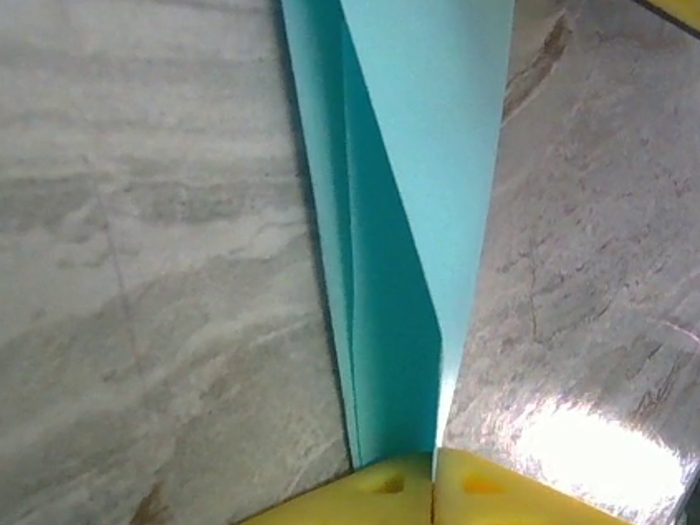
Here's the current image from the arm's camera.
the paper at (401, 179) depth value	8 cm
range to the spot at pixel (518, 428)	12 cm
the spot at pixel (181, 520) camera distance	7 cm
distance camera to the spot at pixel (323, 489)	8 cm
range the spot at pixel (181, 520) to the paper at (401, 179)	4 cm
